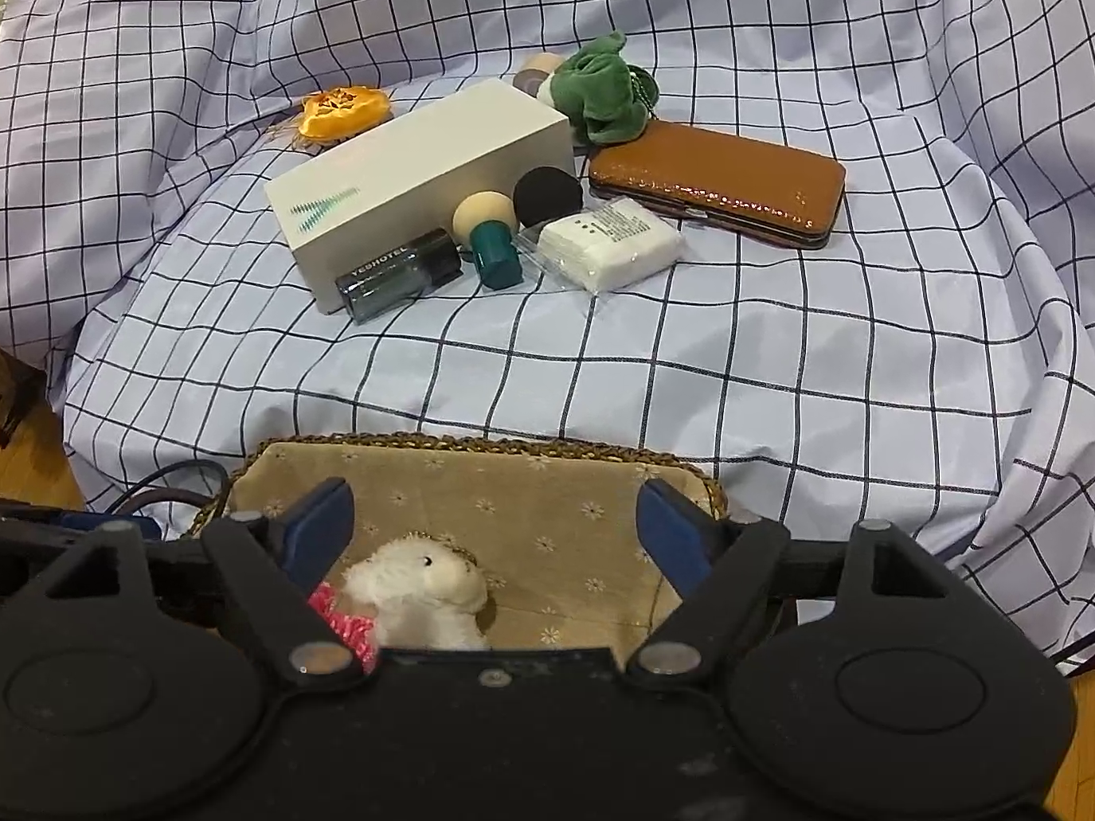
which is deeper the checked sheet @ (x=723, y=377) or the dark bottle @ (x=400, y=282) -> dark bottle
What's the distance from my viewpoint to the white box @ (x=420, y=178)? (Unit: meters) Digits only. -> 0.320
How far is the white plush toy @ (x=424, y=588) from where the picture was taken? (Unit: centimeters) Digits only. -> 22.6
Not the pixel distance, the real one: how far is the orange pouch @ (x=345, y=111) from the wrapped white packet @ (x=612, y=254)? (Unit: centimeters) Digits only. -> 28.5
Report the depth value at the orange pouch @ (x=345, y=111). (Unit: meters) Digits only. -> 0.445
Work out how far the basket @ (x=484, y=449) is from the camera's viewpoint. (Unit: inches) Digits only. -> 10.2
